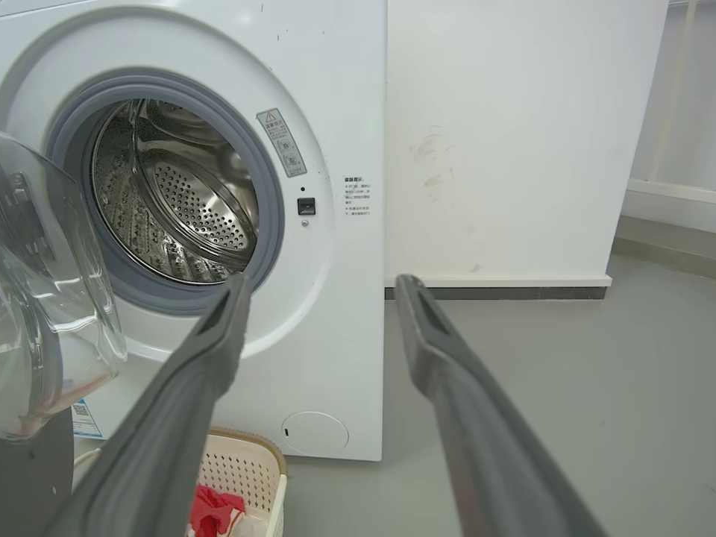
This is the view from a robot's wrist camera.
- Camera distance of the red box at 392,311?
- I don't see the red box anywhere in the frame.
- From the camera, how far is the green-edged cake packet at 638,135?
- I don't see a green-edged cake packet.
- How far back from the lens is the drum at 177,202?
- It's about 843 millimeters away.
